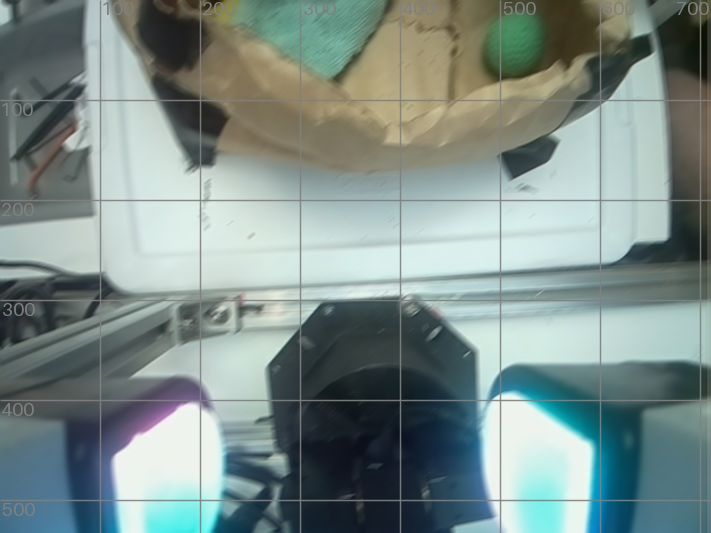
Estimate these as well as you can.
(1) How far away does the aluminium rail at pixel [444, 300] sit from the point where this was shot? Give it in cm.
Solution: 27.6
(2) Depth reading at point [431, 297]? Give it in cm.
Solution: 27.6
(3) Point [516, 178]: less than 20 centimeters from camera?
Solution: no
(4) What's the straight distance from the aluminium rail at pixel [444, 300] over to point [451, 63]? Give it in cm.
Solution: 17.5
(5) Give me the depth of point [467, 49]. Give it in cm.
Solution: 25.9
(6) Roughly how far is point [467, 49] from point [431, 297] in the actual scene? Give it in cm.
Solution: 18.4
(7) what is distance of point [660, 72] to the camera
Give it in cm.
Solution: 26.4
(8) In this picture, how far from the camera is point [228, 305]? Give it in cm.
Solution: 27.4
